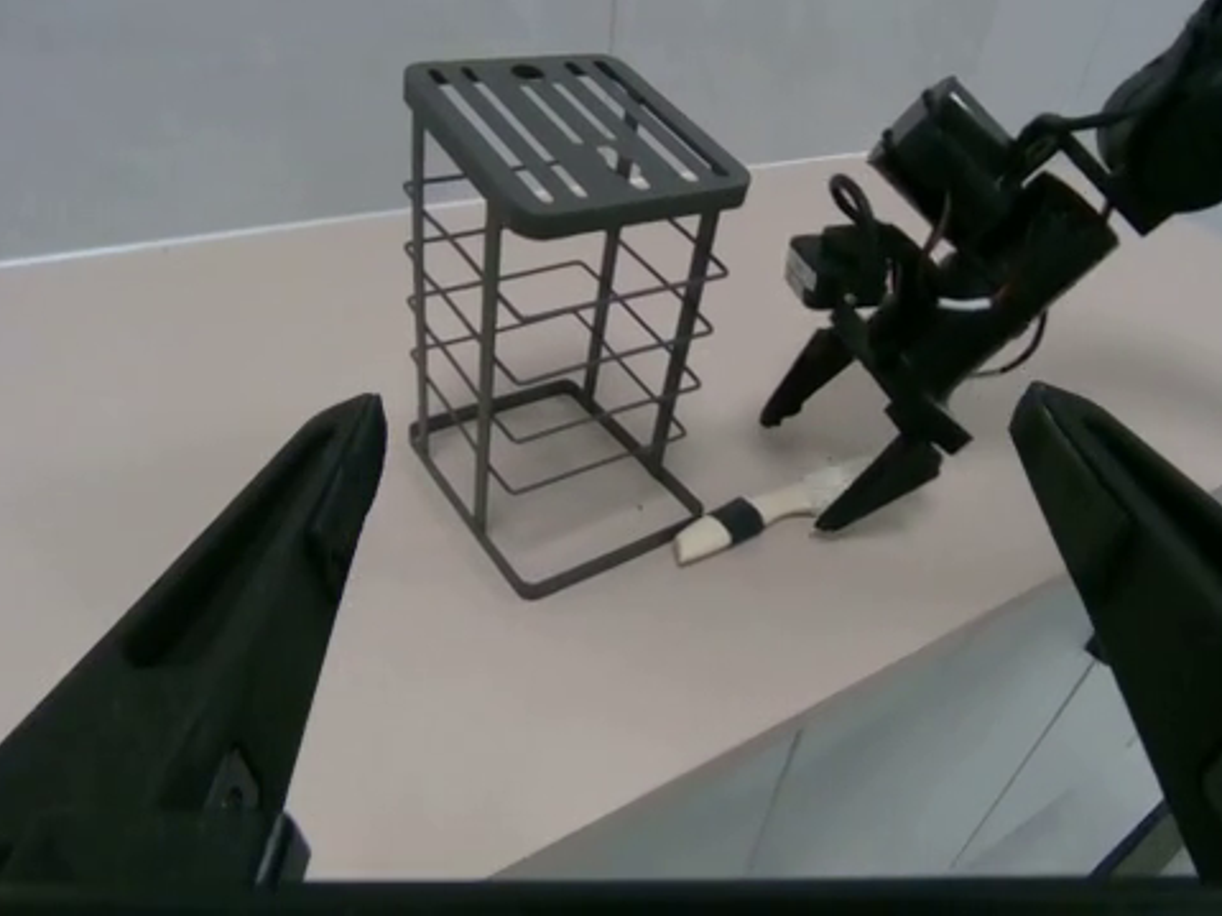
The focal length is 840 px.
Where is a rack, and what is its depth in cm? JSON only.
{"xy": [582, 159], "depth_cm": 34.4}
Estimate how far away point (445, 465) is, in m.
0.484
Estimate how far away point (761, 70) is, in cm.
92.7
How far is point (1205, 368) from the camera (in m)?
0.736
